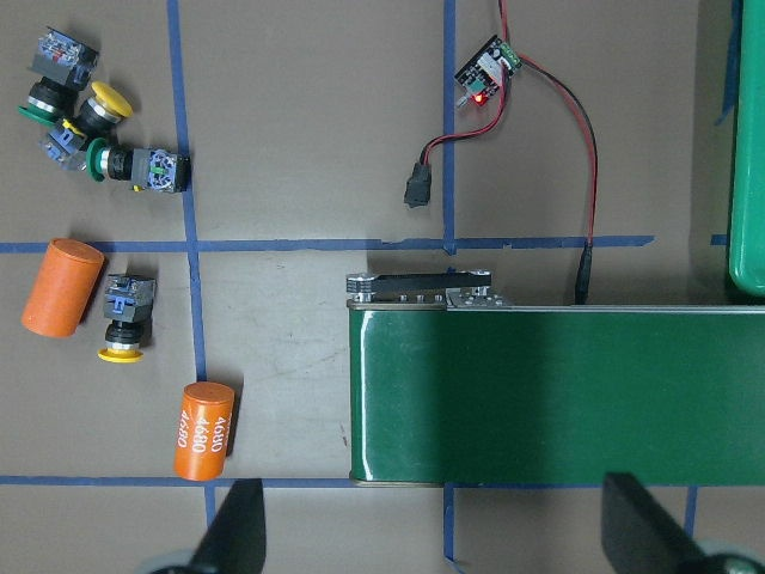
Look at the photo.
Is the gap between the fingertips and the orange cylinder at (69, 268) smaller than 80 cm? Yes or no?
Yes
